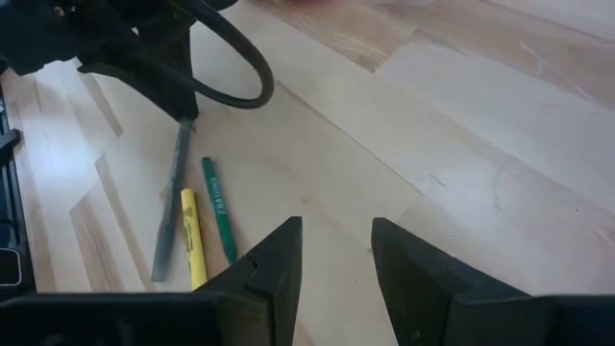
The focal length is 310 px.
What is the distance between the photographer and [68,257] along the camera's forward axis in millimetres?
270

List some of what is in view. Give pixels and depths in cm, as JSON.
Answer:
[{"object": "green pen", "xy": [218, 221], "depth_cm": 21.5}, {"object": "yellow marker", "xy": [190, 239], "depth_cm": 21.2}]

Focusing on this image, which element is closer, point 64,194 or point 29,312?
point 29,312

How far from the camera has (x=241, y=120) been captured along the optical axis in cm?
24.6

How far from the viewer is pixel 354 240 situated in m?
0.18

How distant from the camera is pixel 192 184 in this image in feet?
0.79

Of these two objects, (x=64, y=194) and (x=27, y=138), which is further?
(x=27, y=138)

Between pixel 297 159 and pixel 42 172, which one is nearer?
pixel 297 159

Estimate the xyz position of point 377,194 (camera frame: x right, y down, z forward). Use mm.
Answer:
(39, 11, 180)

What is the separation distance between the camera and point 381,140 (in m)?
0.19

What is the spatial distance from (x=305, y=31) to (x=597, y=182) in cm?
21.4

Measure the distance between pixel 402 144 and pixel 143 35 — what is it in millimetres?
188

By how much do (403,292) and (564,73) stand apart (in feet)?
0.53

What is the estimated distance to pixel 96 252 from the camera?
0.26 meters

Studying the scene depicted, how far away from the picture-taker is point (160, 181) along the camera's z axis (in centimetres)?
25.8

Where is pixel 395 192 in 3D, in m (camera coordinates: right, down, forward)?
(0.048, 0.010, 0.176)

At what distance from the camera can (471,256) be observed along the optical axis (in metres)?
0.15

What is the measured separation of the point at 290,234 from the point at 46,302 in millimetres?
59
